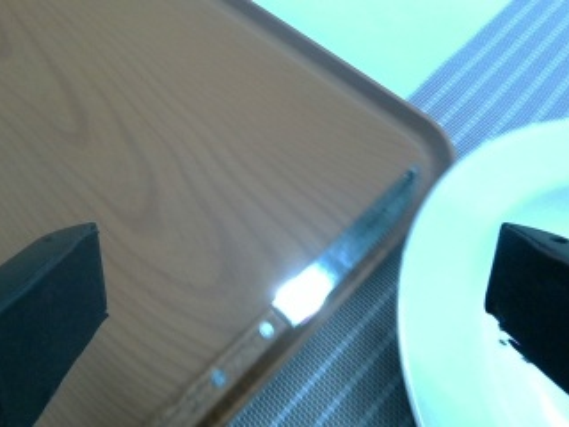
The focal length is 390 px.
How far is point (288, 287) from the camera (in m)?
0.18
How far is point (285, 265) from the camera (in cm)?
18.5
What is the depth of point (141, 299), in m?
0.18
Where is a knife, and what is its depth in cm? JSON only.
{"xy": [303, 292], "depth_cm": 17.8}
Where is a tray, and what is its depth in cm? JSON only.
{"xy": [159, 120], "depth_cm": 22.8}
